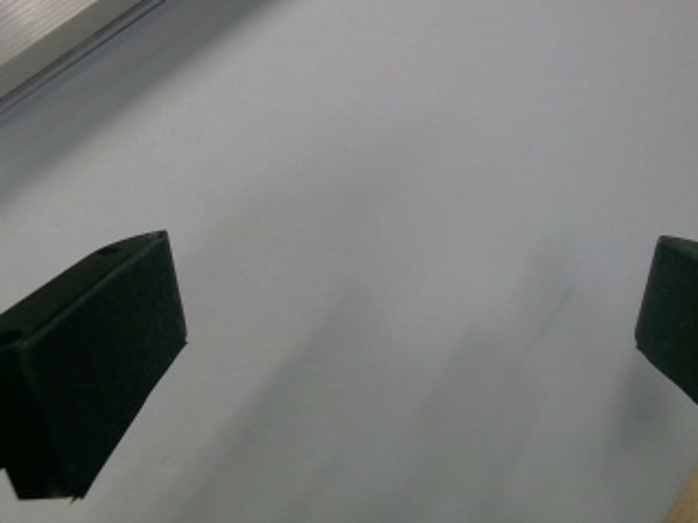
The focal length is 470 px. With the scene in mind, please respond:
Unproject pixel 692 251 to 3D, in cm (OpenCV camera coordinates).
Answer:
(5.4, -0.2, 7.1)

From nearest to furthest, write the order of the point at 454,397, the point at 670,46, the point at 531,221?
the point at 454,397
the point at 531,221
the point at 670,46

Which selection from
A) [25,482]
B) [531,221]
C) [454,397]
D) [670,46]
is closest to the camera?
[25,482]

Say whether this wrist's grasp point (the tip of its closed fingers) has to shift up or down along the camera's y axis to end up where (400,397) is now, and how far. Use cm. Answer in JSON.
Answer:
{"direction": "down", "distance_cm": 2.8}

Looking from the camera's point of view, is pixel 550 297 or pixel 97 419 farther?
pixel 550 297

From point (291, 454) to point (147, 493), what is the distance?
0.036 m

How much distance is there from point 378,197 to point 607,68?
0.316 feet

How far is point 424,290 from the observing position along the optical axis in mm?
133

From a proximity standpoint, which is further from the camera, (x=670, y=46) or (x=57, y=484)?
(x=670, y=46)

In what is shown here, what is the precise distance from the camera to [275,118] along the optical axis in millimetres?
170

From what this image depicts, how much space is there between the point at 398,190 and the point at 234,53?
9.4 centimetres

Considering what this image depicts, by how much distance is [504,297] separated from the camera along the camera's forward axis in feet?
0.422

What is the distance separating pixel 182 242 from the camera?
15.1 centimetres

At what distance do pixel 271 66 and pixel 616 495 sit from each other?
0.175 m

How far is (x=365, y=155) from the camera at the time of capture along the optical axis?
157mm

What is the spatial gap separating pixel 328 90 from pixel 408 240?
7.0cm

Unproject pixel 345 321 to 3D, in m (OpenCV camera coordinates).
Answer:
(-0.001, 0.017, 0.131)

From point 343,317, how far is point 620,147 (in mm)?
104

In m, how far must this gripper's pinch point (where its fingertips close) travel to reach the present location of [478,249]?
0.034

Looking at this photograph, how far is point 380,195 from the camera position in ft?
0.491

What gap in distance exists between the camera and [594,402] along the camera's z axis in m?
0.113

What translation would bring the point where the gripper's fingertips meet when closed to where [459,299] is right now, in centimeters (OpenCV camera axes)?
(1.4, 0.4, 1.8)

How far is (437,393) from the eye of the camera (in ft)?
0.391

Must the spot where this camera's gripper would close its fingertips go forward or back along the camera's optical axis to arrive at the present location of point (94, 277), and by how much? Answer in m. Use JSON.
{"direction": "back", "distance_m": 0.037}

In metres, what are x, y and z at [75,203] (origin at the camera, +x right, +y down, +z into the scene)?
(-0.092, -0.020, 0.164)

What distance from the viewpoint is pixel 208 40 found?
0.193 metres

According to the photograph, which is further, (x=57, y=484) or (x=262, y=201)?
(x=262, y=201)
